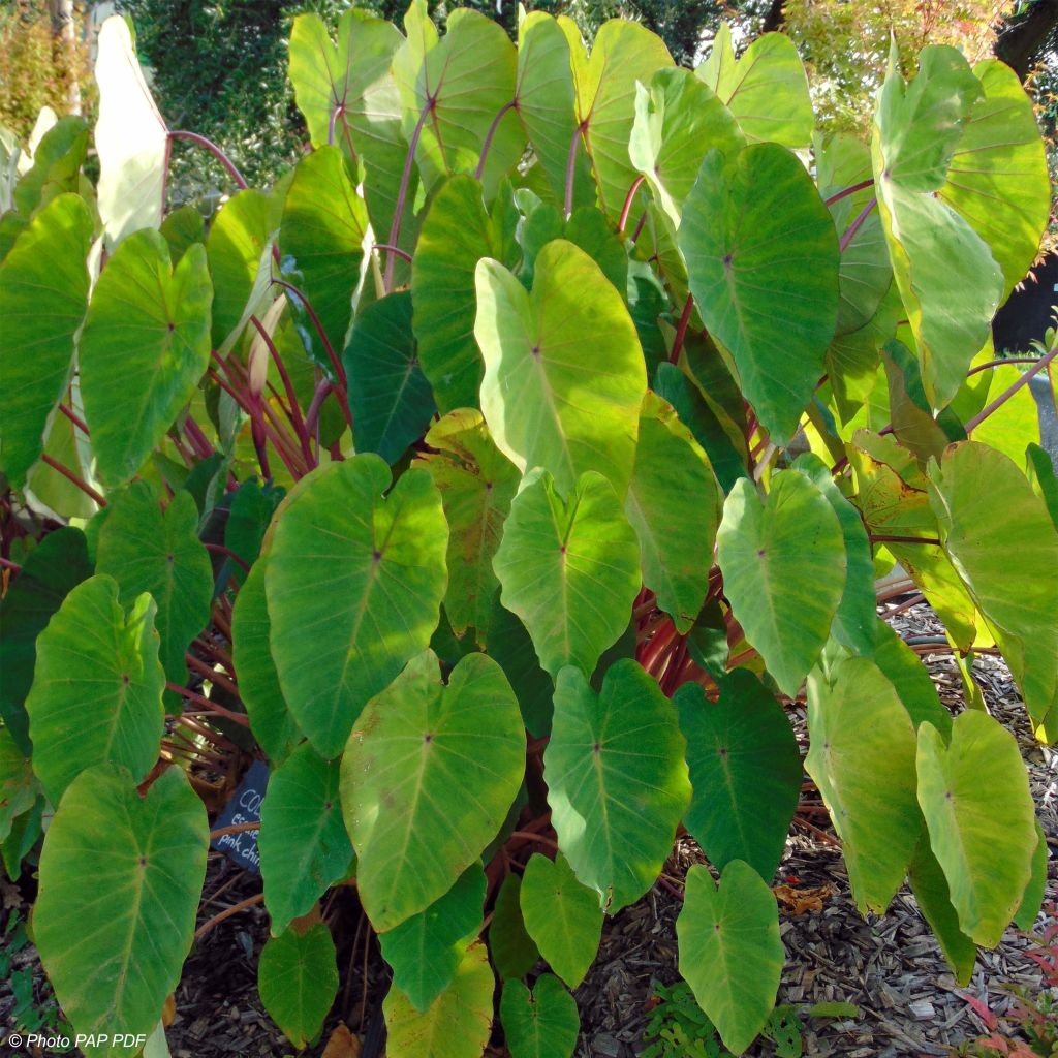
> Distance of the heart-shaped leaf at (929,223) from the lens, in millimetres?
1467 millimetres
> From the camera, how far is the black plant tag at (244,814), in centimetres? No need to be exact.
170 centimetres
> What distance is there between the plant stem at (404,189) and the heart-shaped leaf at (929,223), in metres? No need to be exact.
0.61 metres
